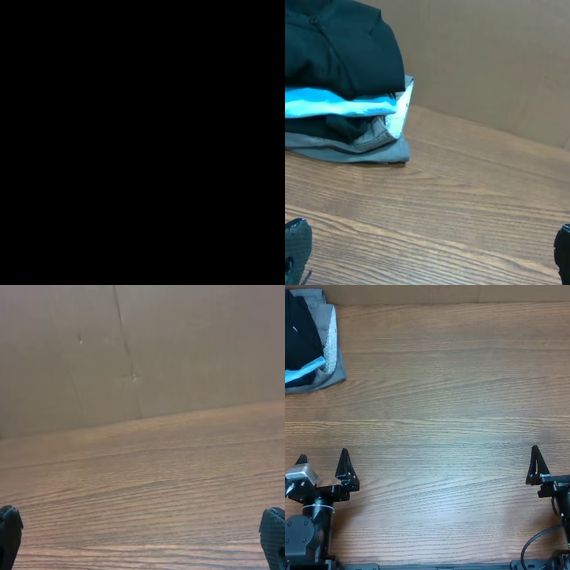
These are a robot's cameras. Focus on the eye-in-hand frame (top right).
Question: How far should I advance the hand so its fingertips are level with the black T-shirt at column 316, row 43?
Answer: Along where the gripper points, the separation between its tips and the black T-shirt at column 316, row 43 is 26 cm.

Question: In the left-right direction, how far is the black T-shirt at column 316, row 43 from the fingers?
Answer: The horizontal offset in the image from the tool tip to the black T-shirt at column 316, row 43 is 14 cm to the left.

